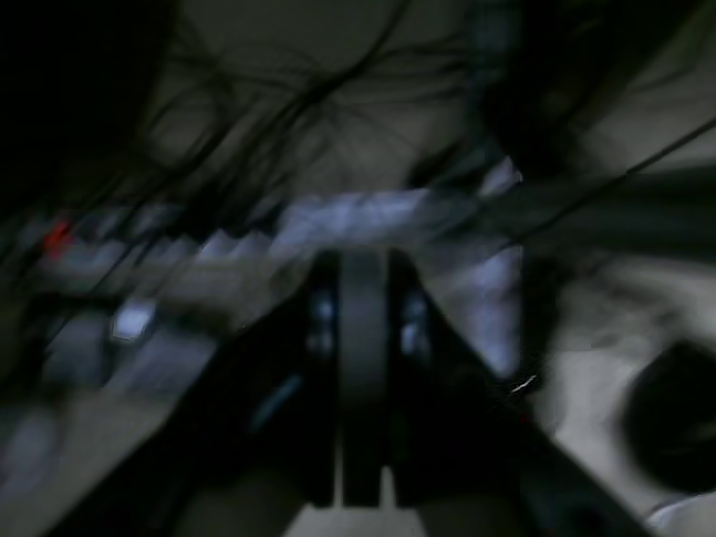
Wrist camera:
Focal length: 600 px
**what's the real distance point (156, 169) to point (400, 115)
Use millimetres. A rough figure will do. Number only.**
323

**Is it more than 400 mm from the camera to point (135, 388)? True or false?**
True.

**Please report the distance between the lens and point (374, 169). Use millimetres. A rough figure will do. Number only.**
789

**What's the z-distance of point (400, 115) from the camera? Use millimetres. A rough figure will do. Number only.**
781

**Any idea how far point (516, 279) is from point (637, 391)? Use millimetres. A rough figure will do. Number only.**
237

